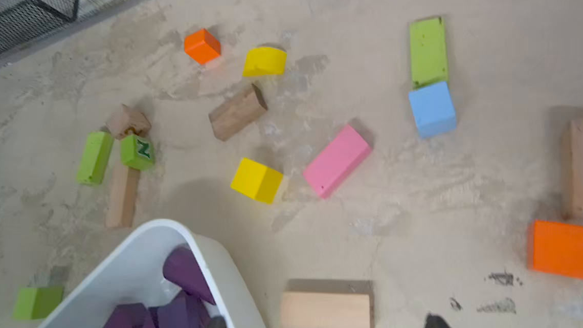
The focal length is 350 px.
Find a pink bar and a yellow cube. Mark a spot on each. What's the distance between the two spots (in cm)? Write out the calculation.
Pink bar: at (347, 150), depth ≈ 30.5 cm
Yellow cube: at (258, 179), depth ≈ 31.3 cm
Offset across the image ≈ 8.4 cm
Depth offset = 31.3 - 30.5 = 0.8 cm
Total distance = sqrt(offset across the image^2 + depth offset^2) = sqrt(8.4^2 + 0.8^2) = 8.4 cm
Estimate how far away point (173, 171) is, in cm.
39.5
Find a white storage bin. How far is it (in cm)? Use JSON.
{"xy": [125, 280], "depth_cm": 32.9}
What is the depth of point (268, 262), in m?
0.318
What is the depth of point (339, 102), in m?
0.341
